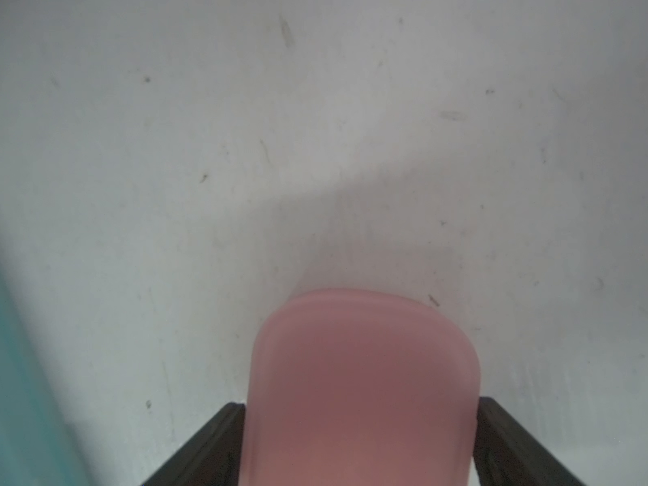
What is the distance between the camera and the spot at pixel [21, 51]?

10.2cm

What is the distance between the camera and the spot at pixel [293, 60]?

9.7cm

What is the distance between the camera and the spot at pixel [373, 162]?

9.7cm

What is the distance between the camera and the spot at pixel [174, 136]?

10.1cm

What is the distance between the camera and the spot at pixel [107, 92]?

10.1cm

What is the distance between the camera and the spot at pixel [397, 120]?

9.6cm

